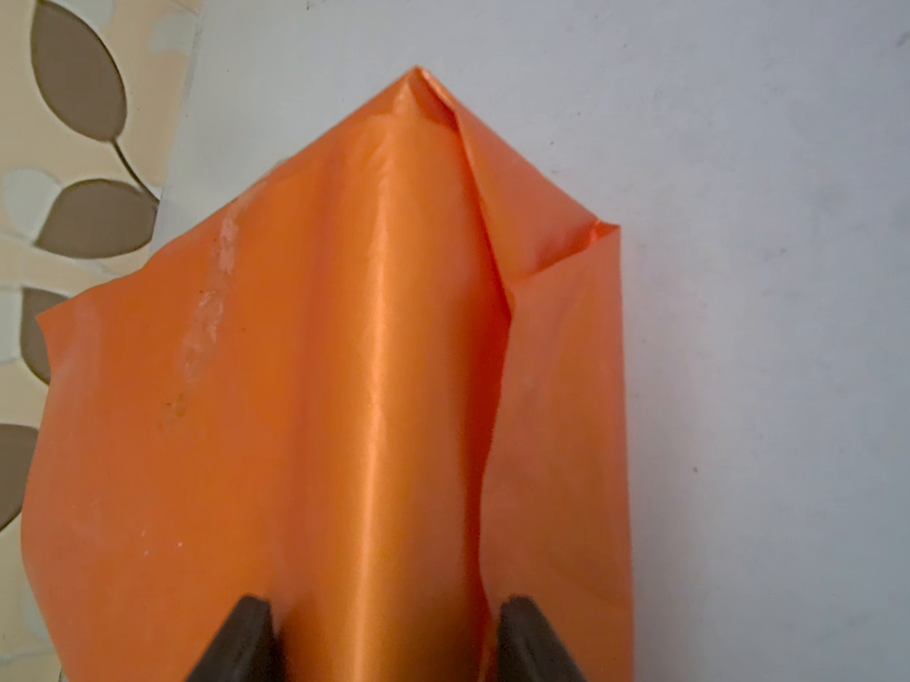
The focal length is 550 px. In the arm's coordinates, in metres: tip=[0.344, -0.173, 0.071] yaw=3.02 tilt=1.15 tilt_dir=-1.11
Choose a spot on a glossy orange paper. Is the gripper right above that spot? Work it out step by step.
Glossy orange paper: pixel (326, 379)
Spot straight below the gripper: (383, 634)
Error right in the image ≈ 0.004 m
Error up in the image ≈ 0.039 m
Image right, in the arm's axes = (cos(yaw), sin(yaw)) = (cos(3.02), sin(3.02)) = (-0.993, 0.121)
Image up, in the arm's axes = (-sin(yaw), cos(yaw)) = (-0.121, -0.993)
Move = error right · image right + error up · image up = 0.004 · (-0.993, 0.121) + 0.039 · (-0.121, -0.993) = (-0.009, -0.038) m
New position = tip + move = (0.344, -0.173) + (-0.009, -0.038) = (0.335, -0.211) m
Length of the move = √((-0.009)² + (-0.038)²) = 0.039 m
Lined up (within 0.02 m)? 0.039 ≥ 0.02, so no
